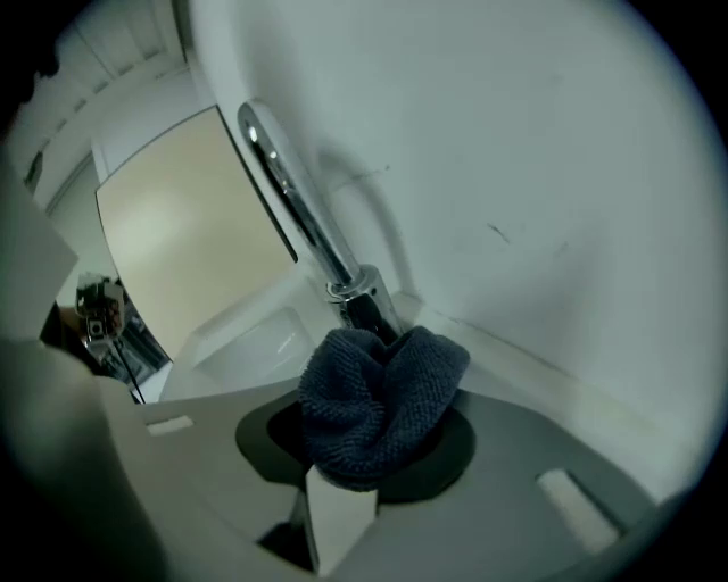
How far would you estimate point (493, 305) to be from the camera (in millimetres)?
97

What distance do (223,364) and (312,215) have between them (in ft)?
1.544

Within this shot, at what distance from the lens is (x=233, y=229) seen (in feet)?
2.277

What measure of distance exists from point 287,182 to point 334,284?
75 millimetres

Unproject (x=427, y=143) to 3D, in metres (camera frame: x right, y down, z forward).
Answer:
(0.036, -0.078, 0.074)

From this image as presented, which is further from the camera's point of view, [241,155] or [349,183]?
[241,155]

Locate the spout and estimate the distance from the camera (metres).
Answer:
(281,168), 0.074 metres

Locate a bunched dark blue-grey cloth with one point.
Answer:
[381, 392]

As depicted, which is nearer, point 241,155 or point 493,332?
point 493,332

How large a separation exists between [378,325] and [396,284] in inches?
3.06

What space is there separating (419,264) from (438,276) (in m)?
0.020

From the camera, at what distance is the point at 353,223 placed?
0.198 metres

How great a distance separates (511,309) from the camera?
86mm

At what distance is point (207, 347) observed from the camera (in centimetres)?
37.7

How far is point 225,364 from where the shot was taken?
1.128 feet

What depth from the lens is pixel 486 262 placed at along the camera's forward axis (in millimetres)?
87

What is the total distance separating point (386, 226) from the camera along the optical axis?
0.493 feet

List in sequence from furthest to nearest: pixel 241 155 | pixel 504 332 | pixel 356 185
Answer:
pixel 241 155 → pixel 356 185 → pixel 504 332

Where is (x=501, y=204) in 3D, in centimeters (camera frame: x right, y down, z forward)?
(6.6, -3.9, 6.3)
